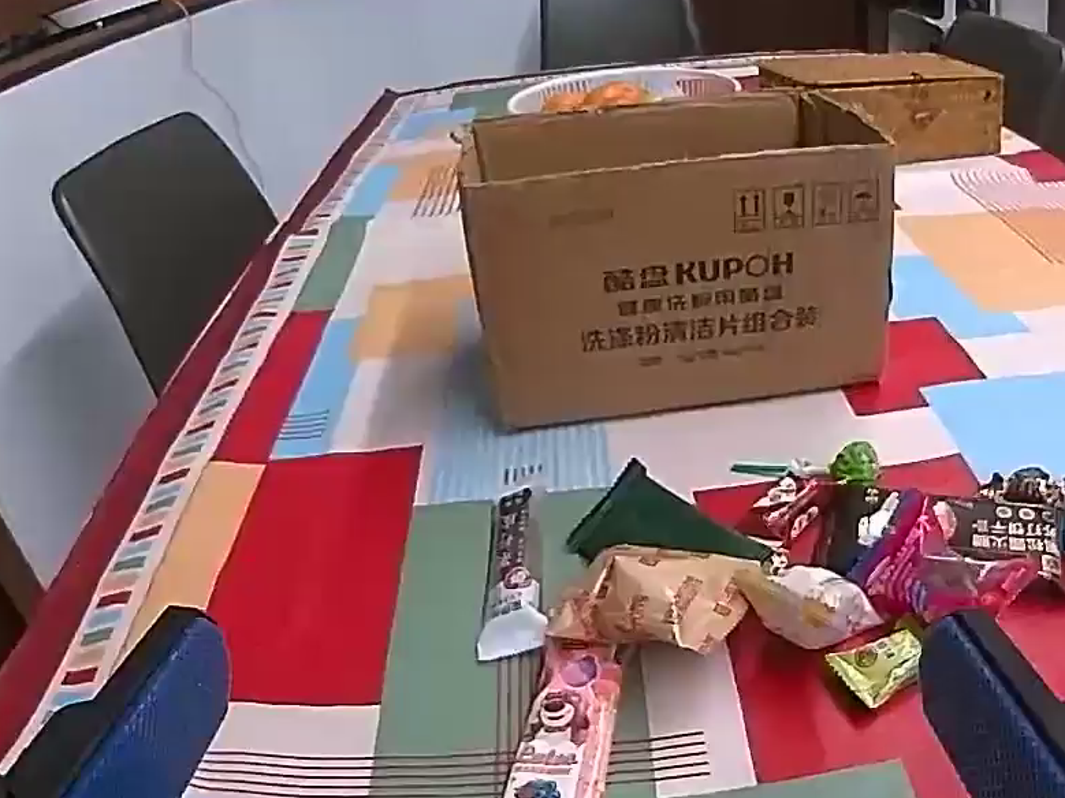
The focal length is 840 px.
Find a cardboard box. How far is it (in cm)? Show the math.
Position in the image: (678, 252)
Edges: (473, 276), (891, 236)
Apparent size = √((891 − 473)² + (276 − 236)²) = 420 px
Physical size ≈ 22.8 cm
Distance = focal length × physical size / apparent size = 840 × 22.8 / 420 = 45.6 cm
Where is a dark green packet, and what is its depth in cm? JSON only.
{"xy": [640, 510], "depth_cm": 39.4}
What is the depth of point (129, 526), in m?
0.442
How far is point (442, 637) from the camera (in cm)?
36.3
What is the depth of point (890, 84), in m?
0.794
